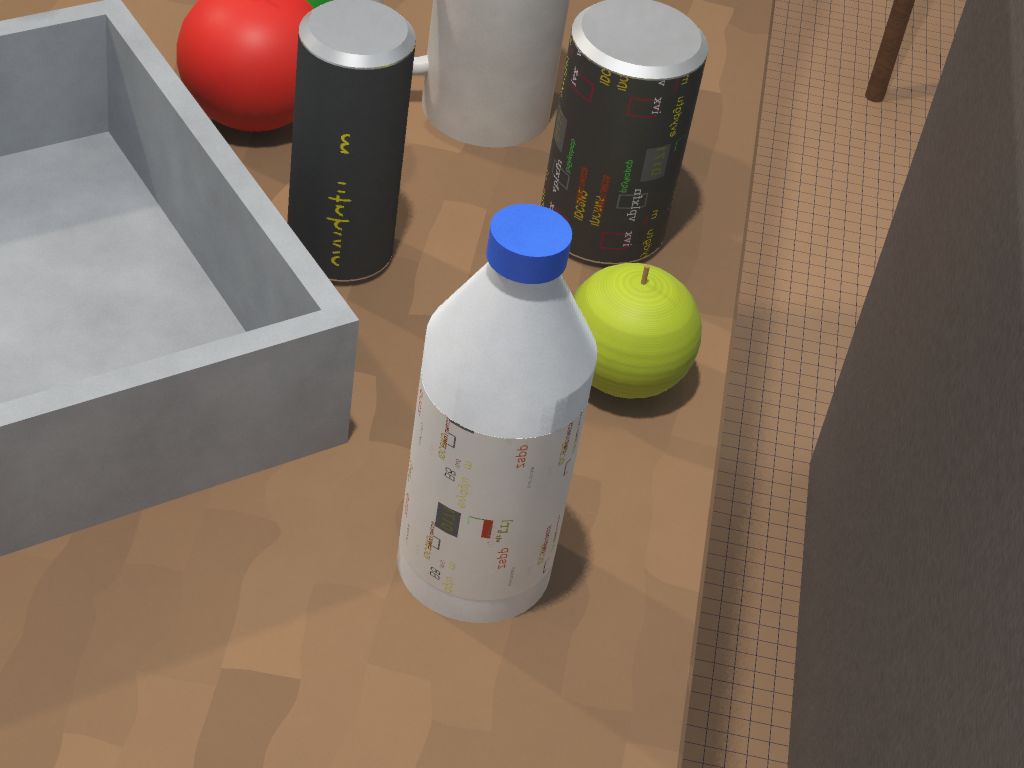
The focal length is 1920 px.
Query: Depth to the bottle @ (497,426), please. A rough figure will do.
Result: 72 cm.
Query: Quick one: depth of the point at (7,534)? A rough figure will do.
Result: 79 cm.
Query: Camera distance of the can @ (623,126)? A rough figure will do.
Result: 91 cm.
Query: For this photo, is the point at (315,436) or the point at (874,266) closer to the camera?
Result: The point at (315,436).
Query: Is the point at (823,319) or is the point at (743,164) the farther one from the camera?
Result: The point at (823,319).
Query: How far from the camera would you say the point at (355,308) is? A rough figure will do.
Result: 93 cm.
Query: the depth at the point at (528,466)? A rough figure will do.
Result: 74 cm.
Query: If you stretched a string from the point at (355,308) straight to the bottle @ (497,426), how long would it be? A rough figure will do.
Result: 23 cm.
